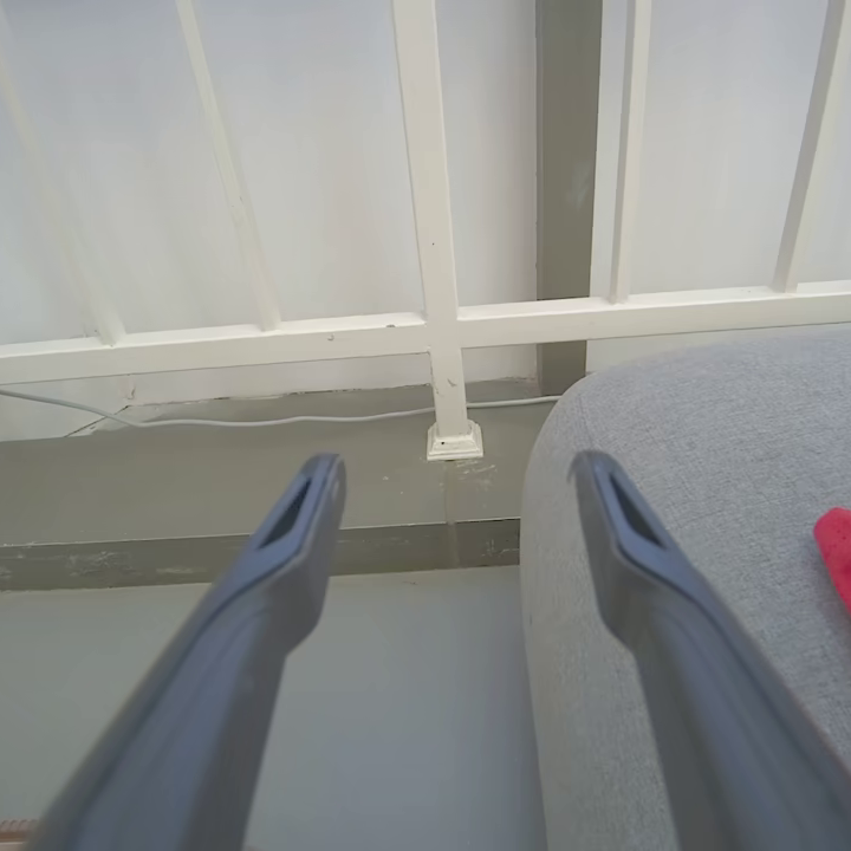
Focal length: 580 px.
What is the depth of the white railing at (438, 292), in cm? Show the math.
Actual size ≈ 44.9 cm
Endpoints: (438, 52), (438, 458)
Size in pixels = 458 − 52 = 406 px
Distance from the camera = focal length × actual size ÷ size in pixels = 580 × 44.9 ÷ 406 = 64.1 cm
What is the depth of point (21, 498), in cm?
76.5
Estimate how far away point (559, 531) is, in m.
0.325
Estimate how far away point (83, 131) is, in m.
0.794
